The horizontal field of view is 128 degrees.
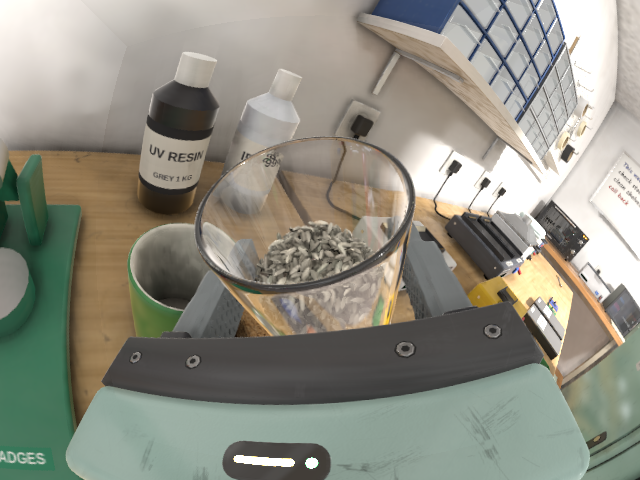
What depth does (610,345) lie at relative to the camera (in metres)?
1.38

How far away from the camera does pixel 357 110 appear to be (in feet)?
1.75

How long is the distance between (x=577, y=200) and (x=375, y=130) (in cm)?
241.3

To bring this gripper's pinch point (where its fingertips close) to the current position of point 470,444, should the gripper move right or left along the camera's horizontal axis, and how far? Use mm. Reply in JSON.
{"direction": "right", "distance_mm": 24}

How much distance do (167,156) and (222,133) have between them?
0.21 meters

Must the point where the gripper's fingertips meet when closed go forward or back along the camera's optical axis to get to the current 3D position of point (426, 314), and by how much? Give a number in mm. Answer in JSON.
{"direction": "back", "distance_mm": 68}

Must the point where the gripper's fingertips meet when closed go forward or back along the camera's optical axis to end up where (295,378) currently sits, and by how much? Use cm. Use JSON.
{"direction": "back", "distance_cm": 9.8}

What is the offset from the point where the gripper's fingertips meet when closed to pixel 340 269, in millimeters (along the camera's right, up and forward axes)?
(9, -12, -16)

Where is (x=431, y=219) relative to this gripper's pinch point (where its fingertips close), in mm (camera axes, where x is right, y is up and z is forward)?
(309, 59, 598)

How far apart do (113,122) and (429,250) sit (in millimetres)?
467

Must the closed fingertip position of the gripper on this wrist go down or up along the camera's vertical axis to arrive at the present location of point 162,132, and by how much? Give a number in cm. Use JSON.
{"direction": "up", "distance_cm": 11.3}

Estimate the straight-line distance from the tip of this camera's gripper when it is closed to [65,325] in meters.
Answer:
0.21

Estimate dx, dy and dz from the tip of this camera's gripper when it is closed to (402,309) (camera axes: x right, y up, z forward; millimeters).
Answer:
(119, -99, 243)

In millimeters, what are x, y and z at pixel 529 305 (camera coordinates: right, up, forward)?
(615, -192, 667)

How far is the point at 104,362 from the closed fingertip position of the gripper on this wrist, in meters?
0.20

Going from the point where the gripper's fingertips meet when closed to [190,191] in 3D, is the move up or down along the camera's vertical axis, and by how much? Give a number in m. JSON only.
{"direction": "up", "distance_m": 0.062}

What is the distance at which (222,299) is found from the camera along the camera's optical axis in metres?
0.11

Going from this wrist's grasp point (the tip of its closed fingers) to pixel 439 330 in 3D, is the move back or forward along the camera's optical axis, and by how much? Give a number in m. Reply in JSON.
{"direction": "back", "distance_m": 0.094}

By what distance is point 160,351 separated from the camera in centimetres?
6.6

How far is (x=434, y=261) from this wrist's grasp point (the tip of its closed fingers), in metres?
0.07
